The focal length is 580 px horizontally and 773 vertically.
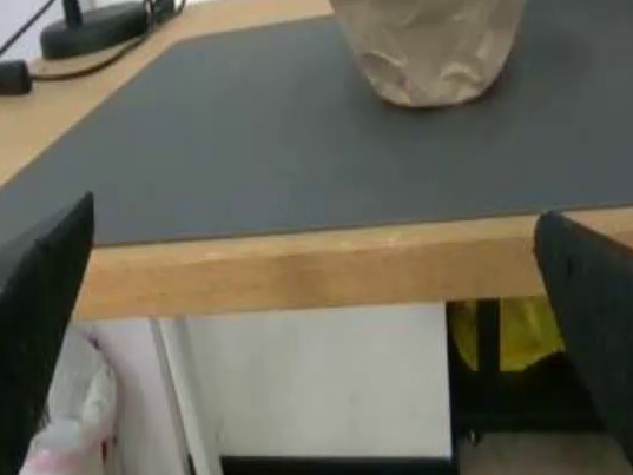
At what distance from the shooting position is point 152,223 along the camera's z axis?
280 millimetres

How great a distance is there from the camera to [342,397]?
1.080 m

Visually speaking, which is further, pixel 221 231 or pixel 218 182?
pixel 218 182

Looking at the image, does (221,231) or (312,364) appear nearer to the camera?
(221,231)

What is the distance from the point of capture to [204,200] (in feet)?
0.949

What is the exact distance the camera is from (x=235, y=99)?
1.348ft

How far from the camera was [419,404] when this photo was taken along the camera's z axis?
1063mm

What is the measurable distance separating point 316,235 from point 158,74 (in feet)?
1.071

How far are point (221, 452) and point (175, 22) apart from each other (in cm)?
69.1

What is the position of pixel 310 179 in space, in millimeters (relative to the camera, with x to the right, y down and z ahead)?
(-3, -22, 288)

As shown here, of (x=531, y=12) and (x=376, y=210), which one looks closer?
(x=376, y=210)

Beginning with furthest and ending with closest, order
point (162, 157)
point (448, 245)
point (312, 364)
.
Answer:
point (312, 364) → point (162, 157) → point (448, 245)

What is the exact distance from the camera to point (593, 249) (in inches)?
4.28

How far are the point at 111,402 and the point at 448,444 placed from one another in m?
0.624

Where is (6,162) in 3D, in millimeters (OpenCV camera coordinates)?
(-226, -42, 400)

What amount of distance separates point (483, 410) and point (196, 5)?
30.35 inches

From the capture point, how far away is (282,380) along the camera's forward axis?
3.571ft

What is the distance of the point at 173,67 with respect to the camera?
1.718ft

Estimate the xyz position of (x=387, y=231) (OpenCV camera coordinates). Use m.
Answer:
(0.029, -0.002, 0.240)

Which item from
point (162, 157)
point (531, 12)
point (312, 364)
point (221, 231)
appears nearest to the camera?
point (221, 231)

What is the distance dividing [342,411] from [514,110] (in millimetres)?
834

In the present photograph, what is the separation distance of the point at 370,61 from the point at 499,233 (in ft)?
0.395

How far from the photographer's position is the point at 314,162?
302 millimetres
